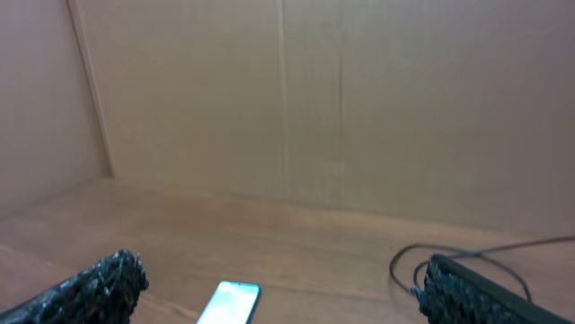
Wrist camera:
what move, relative to the hand itself, reaches the phone
A. 8.8 cm to the left, 32.3 cm up, 23.9 cm forward
B. 8.8 cm to the left, 32.3 cm down, 23.9 cm forward
C. 8.8 cm to the right, 32.3 cm up, 23.9 cm forward
D. 8.8 cm to the right, 32.3 cm down, 23.9 cm forward
B
